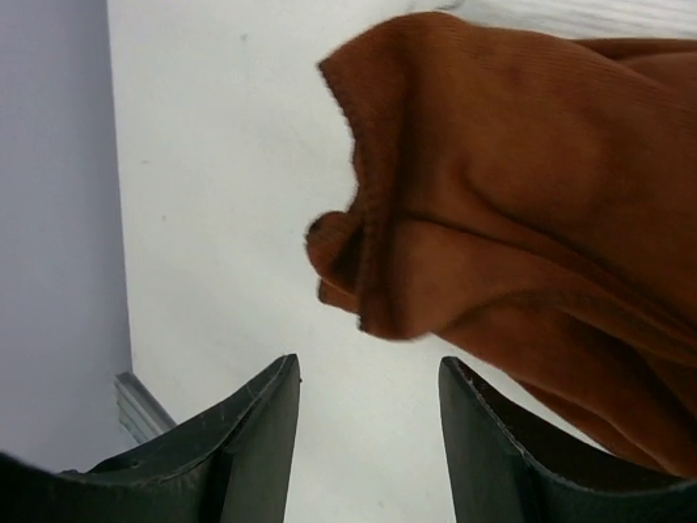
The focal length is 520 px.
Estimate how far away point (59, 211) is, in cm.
47.4
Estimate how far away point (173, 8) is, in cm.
32.9
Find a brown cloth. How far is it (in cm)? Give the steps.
Location: (565, 211)
Endpoints: (540, 400), (569, 41)
Apparent span = sqrt((569 - 540)**2 + (400 - 41)**2) = 360 px
Actual span ~ 13.5 cm
Depth = focal length * actual span / apparent span = 520 * 13.5 / 360 = 19.5 cm
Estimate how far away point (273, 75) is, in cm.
28.3
